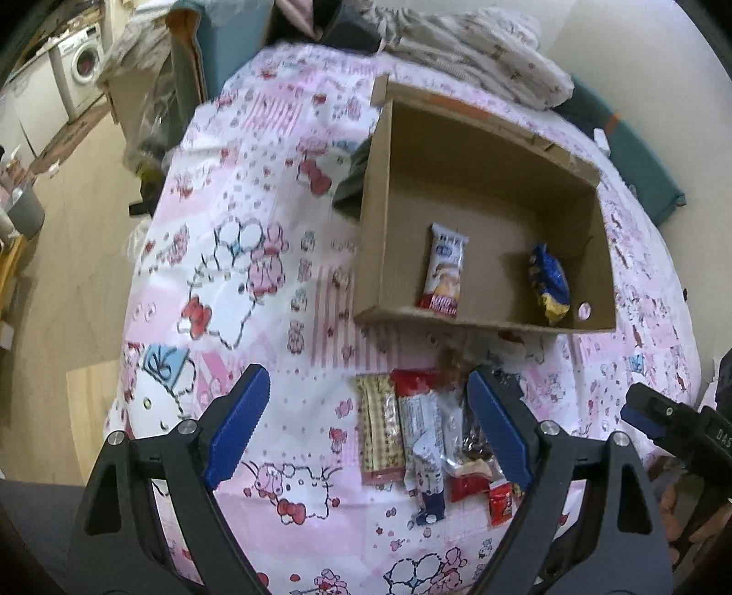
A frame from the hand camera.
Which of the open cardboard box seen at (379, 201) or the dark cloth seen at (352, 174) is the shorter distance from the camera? the open cardboard box
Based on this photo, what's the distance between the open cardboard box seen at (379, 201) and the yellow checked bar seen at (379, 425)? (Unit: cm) 17.2 centimeters
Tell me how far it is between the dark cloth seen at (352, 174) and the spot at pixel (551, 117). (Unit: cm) 109.3 centimeters
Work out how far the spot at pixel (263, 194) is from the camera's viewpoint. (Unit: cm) 29.5 centimeters
